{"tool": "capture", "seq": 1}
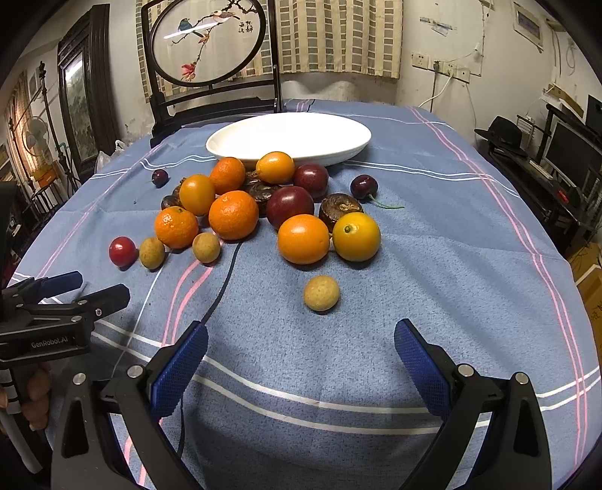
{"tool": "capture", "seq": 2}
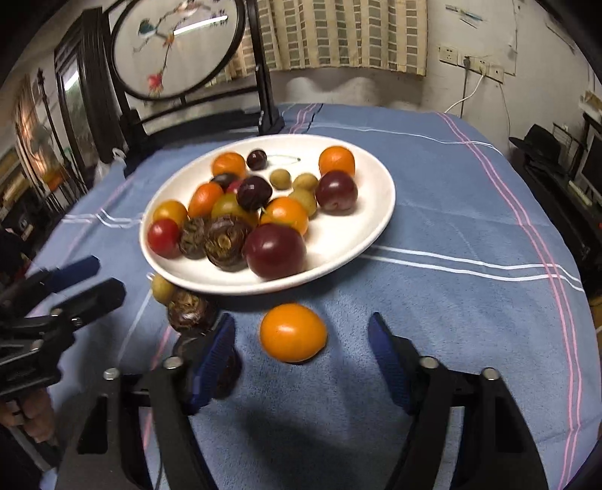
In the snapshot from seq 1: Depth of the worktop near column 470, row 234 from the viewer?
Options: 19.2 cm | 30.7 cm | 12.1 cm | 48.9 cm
19.2 cm
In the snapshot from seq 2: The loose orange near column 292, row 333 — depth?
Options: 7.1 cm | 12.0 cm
12.0 cm
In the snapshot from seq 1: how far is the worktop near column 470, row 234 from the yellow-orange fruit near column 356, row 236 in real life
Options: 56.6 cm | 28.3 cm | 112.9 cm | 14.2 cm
14.2 cm
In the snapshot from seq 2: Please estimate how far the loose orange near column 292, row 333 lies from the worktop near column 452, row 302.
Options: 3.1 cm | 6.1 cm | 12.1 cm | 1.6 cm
12.1 cm
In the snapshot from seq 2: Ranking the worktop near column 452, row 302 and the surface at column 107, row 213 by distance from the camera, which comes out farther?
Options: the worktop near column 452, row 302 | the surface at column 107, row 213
the surface at column 107, row 213
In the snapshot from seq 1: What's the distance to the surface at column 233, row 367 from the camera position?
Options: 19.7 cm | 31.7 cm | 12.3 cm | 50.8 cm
12.3 cm
